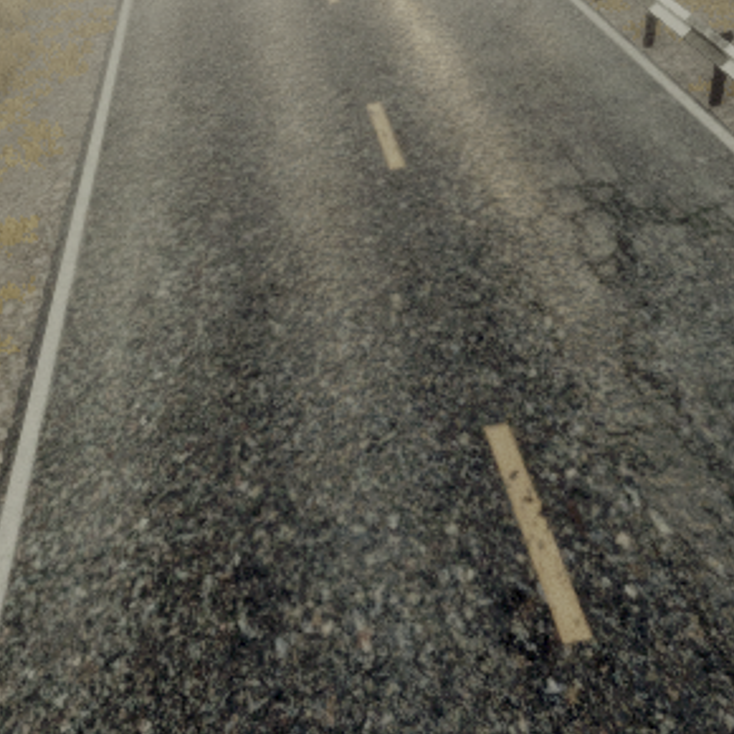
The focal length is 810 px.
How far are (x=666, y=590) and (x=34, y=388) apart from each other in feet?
17.6

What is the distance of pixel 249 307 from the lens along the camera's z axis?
7.44 m

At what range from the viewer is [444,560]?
5133mm

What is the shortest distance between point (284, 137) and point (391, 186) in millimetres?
1930

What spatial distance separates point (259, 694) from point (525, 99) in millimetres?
7868

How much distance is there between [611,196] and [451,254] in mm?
1862

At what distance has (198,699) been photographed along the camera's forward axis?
4685 mm

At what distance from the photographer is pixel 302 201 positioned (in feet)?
28.6

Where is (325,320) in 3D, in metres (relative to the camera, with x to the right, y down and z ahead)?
(-0.36, -0.41, 7.14)

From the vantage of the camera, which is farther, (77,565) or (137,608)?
(77,565)

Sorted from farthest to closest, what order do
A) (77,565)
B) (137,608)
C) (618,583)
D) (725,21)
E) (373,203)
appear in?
(725,21), (373,203), (77,565), (137,608), (618,583)

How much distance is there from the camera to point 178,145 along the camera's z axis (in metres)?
10.2

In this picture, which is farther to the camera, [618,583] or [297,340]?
[297,340]

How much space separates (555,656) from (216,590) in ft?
7.06

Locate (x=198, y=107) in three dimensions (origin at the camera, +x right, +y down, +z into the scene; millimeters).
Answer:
(-2259, -3489, 10979)

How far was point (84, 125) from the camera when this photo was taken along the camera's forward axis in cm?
1148

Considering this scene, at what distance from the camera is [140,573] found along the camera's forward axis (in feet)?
17.8

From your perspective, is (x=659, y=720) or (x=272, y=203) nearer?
(x=659, y=720)

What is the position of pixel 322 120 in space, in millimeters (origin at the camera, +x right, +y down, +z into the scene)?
(-546, -3074, 10142)

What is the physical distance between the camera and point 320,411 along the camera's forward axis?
629 cm

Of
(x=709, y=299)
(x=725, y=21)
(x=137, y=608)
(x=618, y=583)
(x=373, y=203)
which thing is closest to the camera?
(x=618, y=583)

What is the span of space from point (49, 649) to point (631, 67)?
31.4 feet

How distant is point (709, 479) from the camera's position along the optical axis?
5.37m
